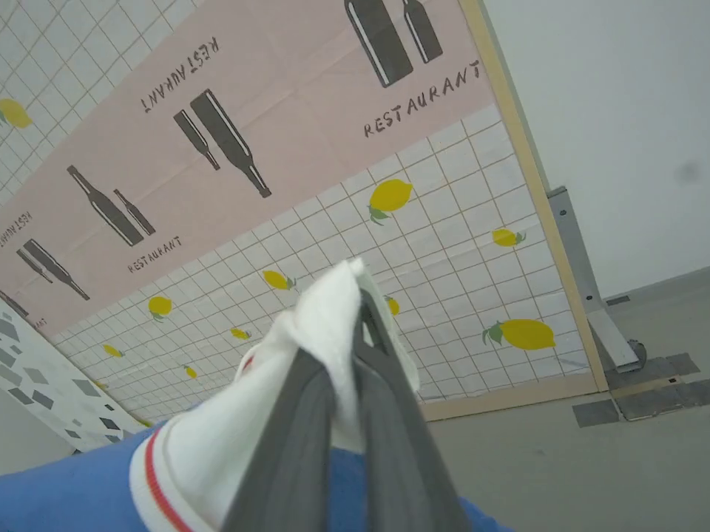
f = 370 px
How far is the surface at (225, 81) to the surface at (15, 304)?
0.904 meters
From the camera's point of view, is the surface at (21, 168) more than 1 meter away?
no
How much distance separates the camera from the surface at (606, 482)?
0.623 meters
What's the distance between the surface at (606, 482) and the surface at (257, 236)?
0.741 meters
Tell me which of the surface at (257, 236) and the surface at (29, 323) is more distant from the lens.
the surface at (29, 323)
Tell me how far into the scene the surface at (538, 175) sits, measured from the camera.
0.544 meters
